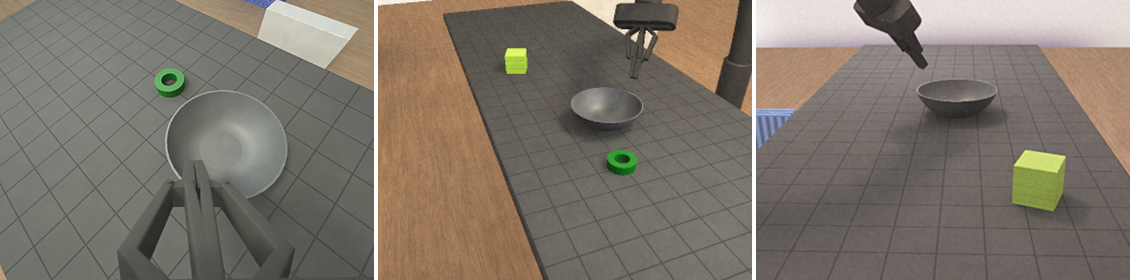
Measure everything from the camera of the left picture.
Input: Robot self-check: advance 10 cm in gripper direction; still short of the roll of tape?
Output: Yep
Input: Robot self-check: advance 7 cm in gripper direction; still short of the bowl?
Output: Yep
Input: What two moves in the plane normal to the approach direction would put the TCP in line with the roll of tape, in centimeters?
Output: left by 4.4 and up by 10.6
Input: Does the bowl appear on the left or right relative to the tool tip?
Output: right
